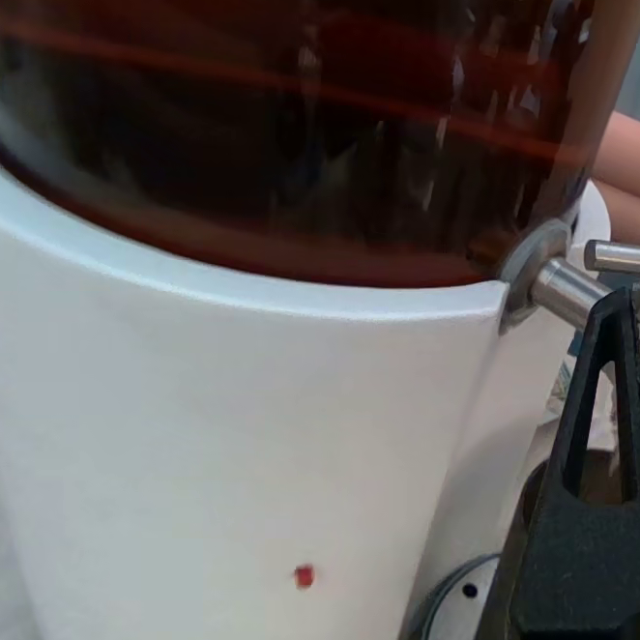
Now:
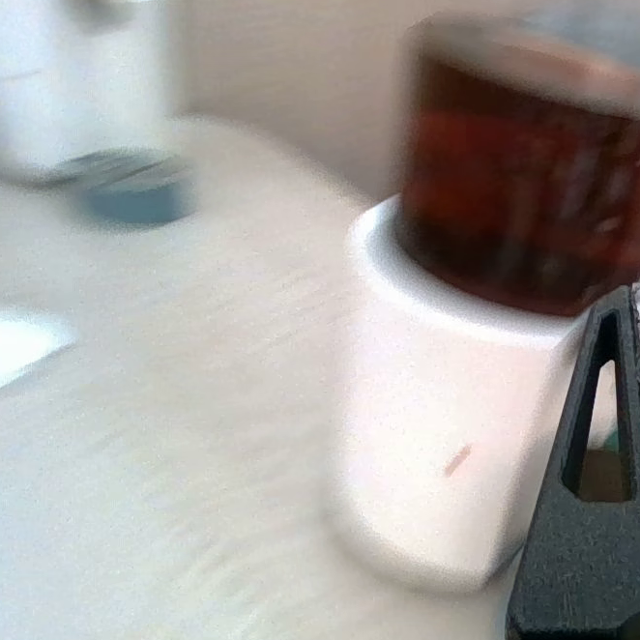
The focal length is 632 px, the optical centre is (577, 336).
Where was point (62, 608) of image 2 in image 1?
out of view
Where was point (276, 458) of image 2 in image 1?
out of view
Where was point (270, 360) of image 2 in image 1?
out of view
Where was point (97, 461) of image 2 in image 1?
out of view
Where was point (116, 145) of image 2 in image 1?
out of view
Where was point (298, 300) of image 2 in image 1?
out of view
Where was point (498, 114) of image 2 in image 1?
out of view
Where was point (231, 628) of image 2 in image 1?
out of view
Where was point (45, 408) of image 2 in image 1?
out of view
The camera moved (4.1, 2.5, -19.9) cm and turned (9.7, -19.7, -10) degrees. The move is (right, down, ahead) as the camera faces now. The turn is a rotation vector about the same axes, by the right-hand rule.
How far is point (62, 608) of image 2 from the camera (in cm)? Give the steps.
Match in image 1: out of view, so can't triangulate
Depth by eye: about 40.9 cm
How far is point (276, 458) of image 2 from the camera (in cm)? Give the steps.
Match in image 1: out of view, so can't triangulate
Depth by eye: about 56.1 cm
